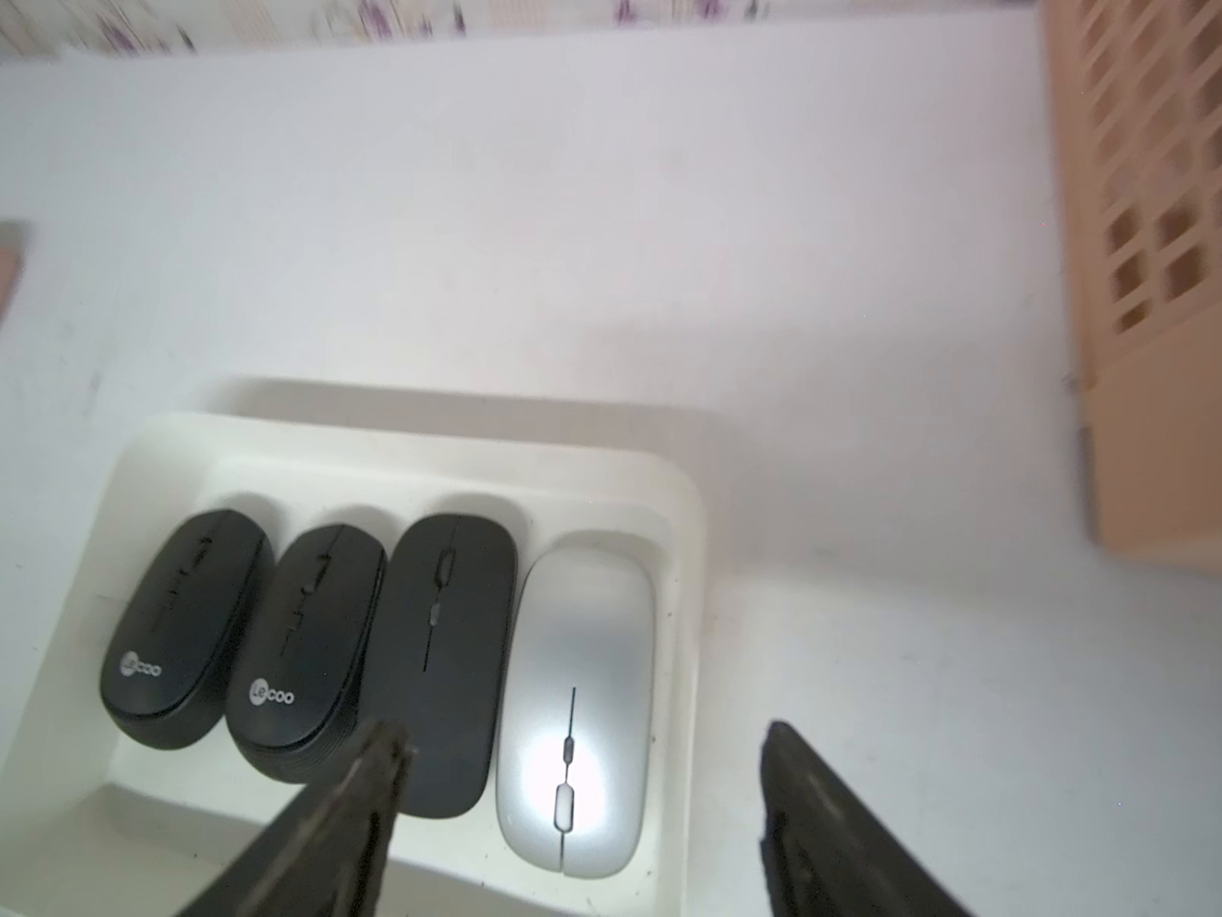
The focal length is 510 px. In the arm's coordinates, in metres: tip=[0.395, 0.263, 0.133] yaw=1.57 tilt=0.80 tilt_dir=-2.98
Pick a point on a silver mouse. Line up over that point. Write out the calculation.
Silver mouse: at (577, 714)
Going straight down, the gripper lands at: (615, 693)
Error right in the image: about -0.015 m
Error up in the image: about -0.007 m
Image right, in the arm's axes = (cos(yaw), sin(yaw)) = (cos(1.57), sin(1.57)) = (0.001, 1.000)
Image up, in the arm's axes = (-sin(yaw), cos(yaw)) = (-1.000, 0.001)
Move = error right * image right + error up * image up = -0.015 * (0.001, 1.000) + (-0.007) * (-1.000, 0.001) = (0.007, -0.015) m
New position = tip + move = (0.395, 0.263) + (0.007, -0.015) = (0.402, 0.248) m
Distance to move = sqrt(0.007^2 + (-0.015)^2) = 0.017 m
Lined up to begin with (within 0.02 m)? 0.017 < 0.02, so yes
